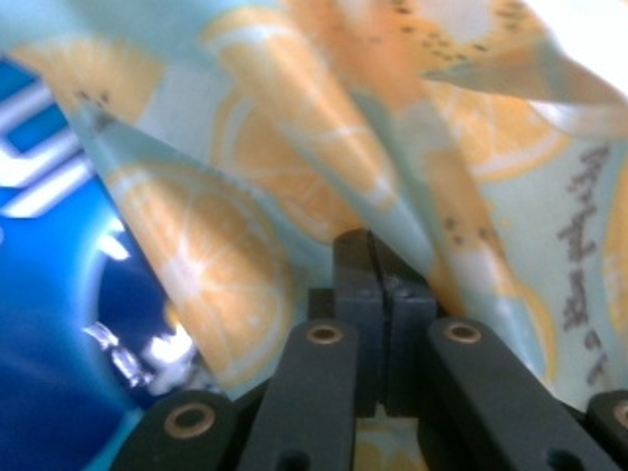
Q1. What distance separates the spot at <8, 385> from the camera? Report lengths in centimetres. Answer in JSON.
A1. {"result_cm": 9.0}

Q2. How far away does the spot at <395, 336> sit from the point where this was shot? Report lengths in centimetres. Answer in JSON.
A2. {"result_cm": 7.5}

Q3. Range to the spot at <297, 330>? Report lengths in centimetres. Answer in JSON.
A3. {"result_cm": 7.1}

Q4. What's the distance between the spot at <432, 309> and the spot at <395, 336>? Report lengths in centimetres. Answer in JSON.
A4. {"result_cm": 0.8}

